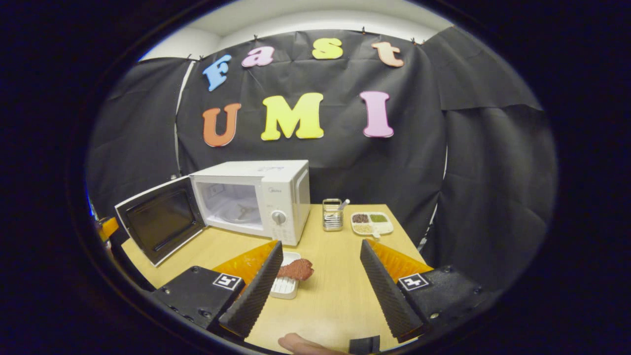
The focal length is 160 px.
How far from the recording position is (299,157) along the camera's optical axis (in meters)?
0.85

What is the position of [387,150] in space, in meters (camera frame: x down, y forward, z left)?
(-0.186, 0.774, -0.377)

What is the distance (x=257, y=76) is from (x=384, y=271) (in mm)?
1147

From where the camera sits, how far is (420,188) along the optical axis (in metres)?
0.77

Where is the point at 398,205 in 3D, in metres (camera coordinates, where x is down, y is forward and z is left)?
(0.164, 0.838, -0.481)

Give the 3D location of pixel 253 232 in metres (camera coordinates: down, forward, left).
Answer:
(0.210, 0.502, 0.229)

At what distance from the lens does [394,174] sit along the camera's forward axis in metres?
0.80

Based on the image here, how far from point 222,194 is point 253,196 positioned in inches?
6.41

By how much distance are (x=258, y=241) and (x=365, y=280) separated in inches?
14.67

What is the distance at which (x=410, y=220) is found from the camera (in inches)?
33.05

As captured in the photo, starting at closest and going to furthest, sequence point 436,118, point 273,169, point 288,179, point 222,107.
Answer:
point 288,179 → point 273,169 → point 436,118 → point 222,107

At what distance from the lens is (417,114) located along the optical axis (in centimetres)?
67.1

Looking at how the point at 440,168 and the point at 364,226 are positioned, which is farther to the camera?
the point at 440,168

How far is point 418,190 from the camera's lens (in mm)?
777

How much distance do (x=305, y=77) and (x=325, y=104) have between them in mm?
247

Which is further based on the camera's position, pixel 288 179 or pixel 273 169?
pixel 273 169

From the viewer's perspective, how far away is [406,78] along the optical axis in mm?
610

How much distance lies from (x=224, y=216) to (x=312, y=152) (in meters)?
0.57

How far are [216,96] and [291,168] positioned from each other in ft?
2.87

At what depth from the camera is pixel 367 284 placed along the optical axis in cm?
29.4

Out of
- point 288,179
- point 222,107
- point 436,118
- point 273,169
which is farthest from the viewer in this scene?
point 222,107

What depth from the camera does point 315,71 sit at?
0.72m

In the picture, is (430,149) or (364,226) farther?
(430,149)
